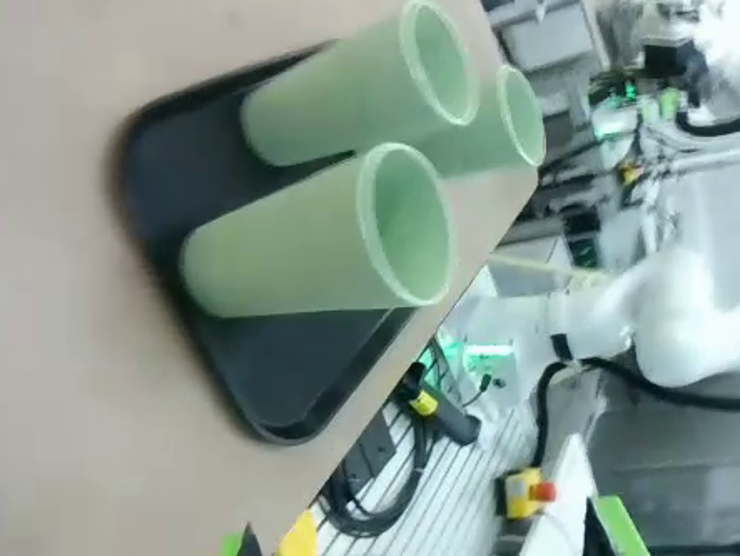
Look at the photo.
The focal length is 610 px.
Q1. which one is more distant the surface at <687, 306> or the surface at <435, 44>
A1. The more distant is the surface at <687, 306>.

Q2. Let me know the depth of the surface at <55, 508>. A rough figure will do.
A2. Maybe 27 cm.

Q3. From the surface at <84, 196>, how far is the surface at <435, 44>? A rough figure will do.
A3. roughly 24 cm

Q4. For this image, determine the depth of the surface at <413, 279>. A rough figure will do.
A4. 32 cm or so.

